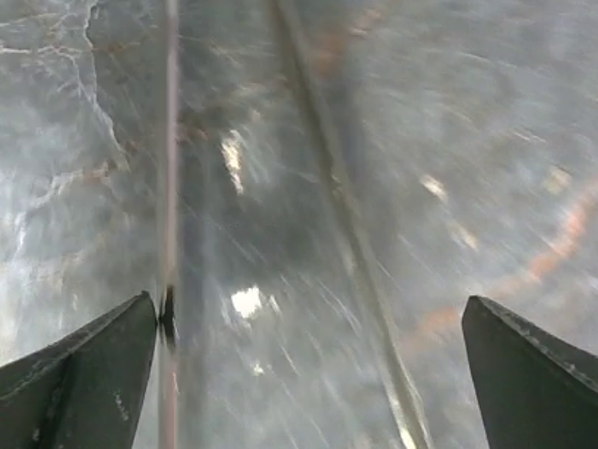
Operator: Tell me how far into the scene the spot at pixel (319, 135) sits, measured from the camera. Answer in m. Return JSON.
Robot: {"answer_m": 0.171}
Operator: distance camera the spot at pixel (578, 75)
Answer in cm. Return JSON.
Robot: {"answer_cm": 18.7}
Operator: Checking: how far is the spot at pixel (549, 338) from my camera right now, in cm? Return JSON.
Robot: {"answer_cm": 11.1}
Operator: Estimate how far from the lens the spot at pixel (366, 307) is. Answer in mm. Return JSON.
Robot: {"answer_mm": 191}
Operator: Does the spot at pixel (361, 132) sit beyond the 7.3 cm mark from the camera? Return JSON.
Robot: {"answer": true}
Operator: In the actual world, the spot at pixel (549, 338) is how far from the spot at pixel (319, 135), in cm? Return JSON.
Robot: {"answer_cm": 8.9}
